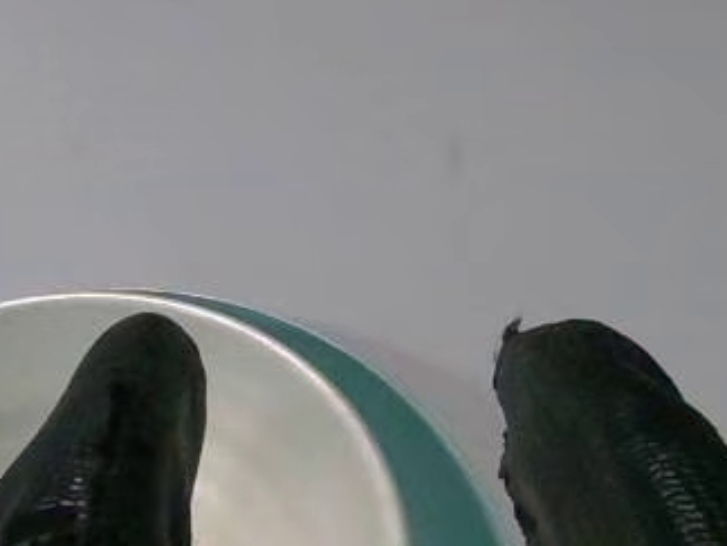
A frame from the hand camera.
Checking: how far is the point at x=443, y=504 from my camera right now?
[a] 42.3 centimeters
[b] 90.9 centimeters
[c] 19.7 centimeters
c
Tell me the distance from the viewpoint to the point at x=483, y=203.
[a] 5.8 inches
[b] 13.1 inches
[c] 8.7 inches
b
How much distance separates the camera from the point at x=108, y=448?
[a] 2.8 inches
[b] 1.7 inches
a
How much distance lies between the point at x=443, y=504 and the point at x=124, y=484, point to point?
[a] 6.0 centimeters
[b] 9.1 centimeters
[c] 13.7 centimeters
c
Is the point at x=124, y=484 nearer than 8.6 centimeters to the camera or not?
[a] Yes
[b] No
a
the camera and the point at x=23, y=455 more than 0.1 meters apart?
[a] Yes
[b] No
b
